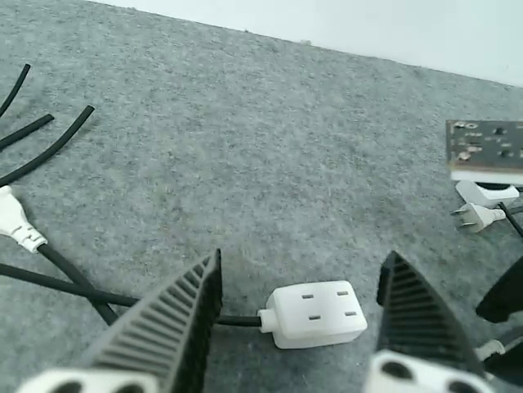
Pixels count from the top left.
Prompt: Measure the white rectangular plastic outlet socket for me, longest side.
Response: Best guess, 2.1in.

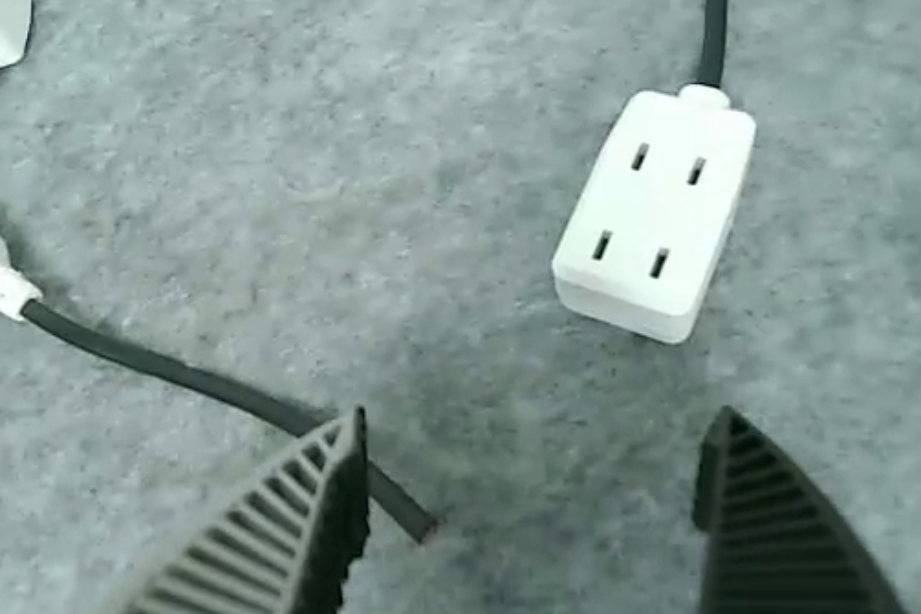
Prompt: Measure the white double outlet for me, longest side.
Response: Best guess, 2.0in.

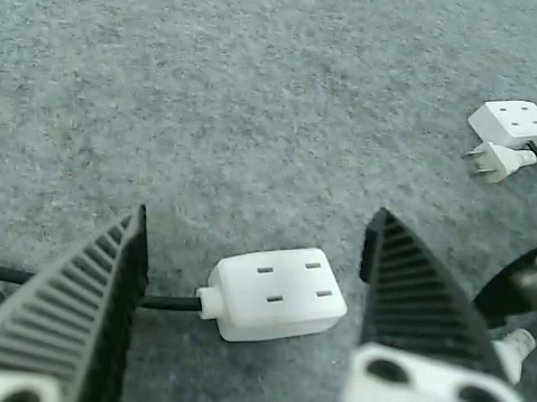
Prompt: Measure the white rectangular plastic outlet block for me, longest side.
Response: Best guess, 2.1in.

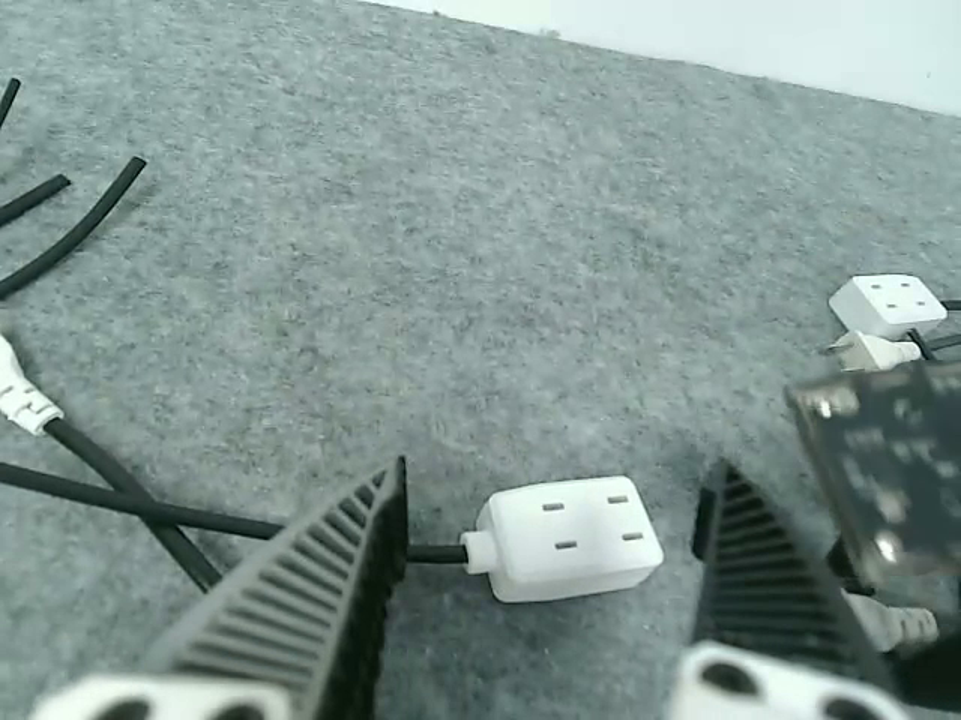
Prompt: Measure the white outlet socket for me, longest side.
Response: Best guess, 2.1in.

